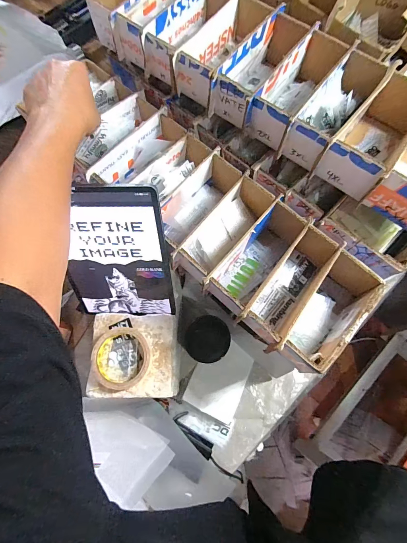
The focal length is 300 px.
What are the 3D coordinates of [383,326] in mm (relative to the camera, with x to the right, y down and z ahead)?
(726, 222, 1195)

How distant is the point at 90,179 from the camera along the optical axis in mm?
450

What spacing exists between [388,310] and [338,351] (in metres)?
0.986

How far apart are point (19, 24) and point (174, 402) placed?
3.570ft

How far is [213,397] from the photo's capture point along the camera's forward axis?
0.556 m

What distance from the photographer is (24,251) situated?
0.237m

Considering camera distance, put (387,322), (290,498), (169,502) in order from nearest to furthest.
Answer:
(169,502) → (290,498) → (387,322)

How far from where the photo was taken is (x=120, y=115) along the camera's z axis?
49.4 cm

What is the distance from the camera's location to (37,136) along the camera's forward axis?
0.974 ft

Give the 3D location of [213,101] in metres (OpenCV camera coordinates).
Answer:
(0.016, -0.263, 0.458)

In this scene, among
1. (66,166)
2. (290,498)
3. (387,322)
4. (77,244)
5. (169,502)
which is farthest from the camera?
(387,322)

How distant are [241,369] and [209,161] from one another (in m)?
0.388

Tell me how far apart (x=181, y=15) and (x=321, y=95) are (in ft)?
0.889

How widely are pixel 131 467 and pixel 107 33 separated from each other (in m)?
0.698

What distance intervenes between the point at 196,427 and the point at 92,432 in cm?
19.2

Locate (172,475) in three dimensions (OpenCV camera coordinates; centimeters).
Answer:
(-5.9, 38.9, 56.4)

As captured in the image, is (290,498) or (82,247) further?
(290,498)

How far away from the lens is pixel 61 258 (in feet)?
0.911

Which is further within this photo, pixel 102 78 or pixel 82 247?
pixel 102 78

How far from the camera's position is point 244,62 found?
0.464m

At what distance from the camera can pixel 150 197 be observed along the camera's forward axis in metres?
0.362

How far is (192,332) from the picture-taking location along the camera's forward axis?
0.516 m

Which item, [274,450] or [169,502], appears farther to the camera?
[274,450]
